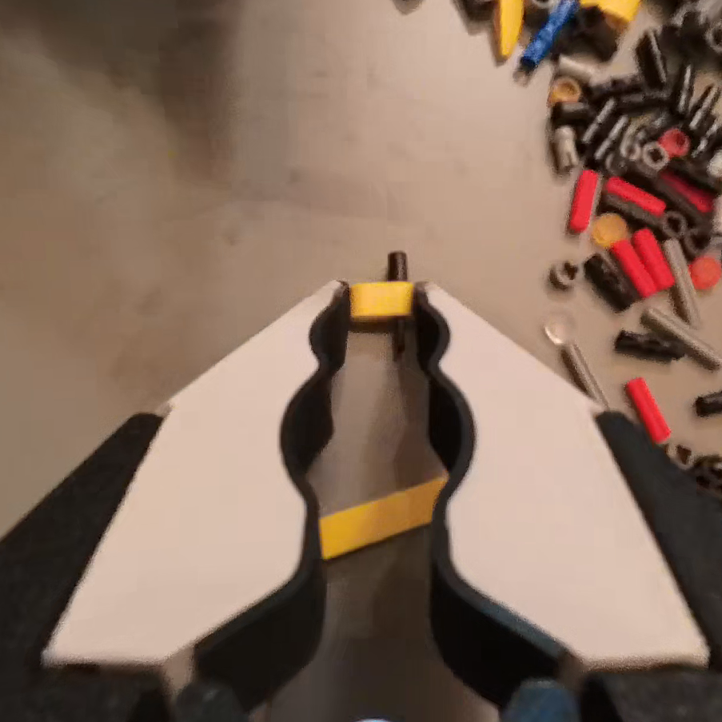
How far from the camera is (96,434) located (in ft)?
0.484

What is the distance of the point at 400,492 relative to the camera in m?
0.150

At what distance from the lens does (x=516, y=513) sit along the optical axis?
0.079 m

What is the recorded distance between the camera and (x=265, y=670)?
0.071 metres

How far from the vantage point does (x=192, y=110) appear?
16.3 cm

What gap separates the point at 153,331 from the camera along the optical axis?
0.501 feet

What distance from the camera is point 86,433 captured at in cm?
14.8

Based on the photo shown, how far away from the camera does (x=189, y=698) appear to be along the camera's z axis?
6.1 centimetres
